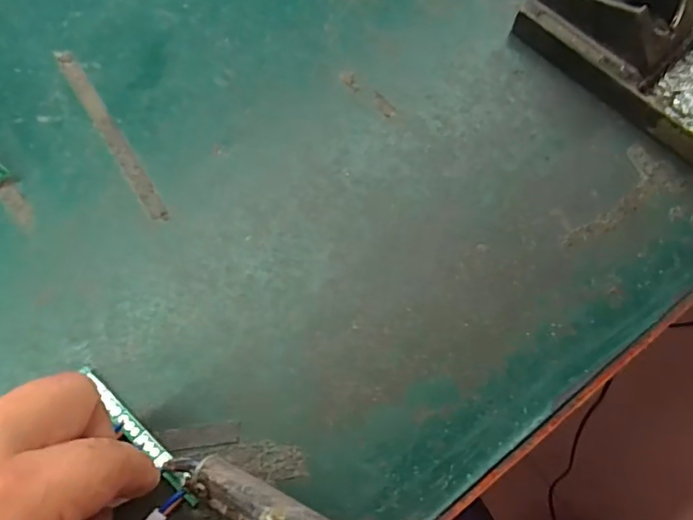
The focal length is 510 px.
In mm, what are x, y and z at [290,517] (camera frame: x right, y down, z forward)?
(-19, 90, 180)

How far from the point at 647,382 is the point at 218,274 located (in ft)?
3.753

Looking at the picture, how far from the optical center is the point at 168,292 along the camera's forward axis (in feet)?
0.854

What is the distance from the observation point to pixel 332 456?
229mm

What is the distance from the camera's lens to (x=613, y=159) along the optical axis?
27.6cm

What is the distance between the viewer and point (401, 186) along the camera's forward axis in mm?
276

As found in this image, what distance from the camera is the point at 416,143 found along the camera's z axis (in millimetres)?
285

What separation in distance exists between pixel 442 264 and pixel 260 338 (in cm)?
9.8

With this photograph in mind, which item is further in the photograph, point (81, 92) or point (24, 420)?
point (81, 92)

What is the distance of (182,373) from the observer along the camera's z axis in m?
0.244

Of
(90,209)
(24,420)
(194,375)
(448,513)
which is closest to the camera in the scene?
(24,420)

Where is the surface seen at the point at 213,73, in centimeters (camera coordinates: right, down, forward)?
(-7.8, -11.1, 30.6)

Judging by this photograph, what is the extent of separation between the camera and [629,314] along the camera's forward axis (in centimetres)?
24.3

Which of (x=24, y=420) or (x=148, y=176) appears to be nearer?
(x=24, y=420)

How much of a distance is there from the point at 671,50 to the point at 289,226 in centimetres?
24.3

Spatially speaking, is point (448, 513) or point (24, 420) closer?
point (24, 420)

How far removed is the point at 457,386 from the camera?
0.237 meters

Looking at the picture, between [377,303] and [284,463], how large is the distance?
0.274 feet

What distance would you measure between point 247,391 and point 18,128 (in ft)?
0.661

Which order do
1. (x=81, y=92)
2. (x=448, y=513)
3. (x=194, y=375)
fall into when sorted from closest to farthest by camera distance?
(x=448, y=513), (x=194, y=375), (x=81, y=92)

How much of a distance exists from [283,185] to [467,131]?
0.109m

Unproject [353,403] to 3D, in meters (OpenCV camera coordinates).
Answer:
(0.004, 0.066, 0.236)

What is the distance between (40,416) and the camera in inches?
6.93
